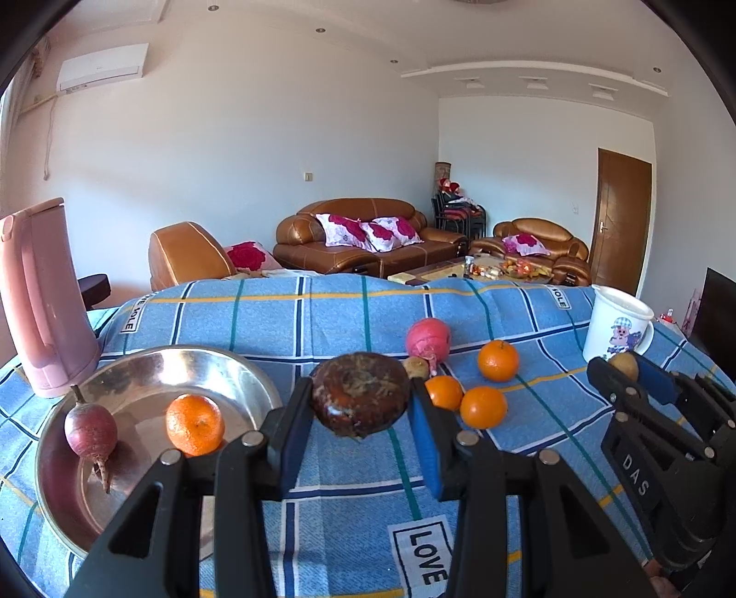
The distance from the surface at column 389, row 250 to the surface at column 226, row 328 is 2.37 m.
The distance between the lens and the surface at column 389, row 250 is 2.55 m.
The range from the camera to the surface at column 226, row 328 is 0.30 m.
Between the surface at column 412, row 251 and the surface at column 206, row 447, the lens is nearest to the surface at column 206, row 447.
